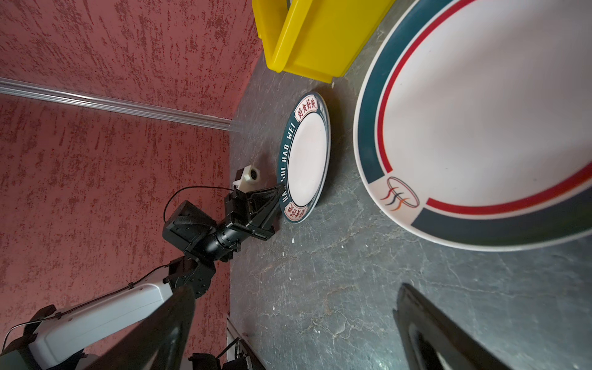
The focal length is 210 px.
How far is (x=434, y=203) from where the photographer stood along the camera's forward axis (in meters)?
0.158

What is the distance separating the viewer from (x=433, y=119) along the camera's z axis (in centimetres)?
16.3

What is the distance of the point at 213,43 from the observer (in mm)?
574

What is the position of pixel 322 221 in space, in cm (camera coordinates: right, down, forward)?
(4.2, 5.5, 29.3)

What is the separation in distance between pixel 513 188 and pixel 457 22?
11.5 centimetres

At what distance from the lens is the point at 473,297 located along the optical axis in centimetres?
14.1

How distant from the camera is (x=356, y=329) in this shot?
228 mm

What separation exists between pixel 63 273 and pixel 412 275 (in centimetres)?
90.3

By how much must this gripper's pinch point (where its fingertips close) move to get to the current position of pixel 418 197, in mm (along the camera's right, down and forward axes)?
(104, -37, 75)

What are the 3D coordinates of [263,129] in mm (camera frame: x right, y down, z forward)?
(-73, -119, 524)

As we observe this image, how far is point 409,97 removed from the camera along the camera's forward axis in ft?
0.594

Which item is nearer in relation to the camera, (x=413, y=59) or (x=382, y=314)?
(x=413, y=59)

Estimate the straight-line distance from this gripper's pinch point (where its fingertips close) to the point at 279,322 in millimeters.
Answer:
362

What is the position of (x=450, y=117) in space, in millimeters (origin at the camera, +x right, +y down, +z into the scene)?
(116, -43, 152)

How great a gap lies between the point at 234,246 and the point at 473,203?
0.356 meters

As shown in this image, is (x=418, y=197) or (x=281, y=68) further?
(x=281, y=68)

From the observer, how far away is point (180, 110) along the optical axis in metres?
0.852

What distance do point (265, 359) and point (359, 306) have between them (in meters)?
0.341

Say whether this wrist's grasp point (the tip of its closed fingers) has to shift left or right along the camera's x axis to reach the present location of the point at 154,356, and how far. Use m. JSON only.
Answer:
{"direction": "left", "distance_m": 0.050}

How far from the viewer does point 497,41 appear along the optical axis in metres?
0.128

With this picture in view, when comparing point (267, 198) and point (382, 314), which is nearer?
point (382, 314)

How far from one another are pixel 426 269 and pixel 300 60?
0.737ft

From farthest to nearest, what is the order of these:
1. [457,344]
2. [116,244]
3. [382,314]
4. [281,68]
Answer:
[116,244]
[281,68]
[382,314]
[457,344]

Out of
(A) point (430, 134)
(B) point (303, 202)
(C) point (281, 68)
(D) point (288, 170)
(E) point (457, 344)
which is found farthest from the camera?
(D) point (288, 170)

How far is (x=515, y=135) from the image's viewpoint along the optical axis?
0.121 meters

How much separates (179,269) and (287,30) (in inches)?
15.71

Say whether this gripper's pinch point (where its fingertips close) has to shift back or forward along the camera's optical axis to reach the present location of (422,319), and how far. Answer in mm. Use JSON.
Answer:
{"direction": "back", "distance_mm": 22}
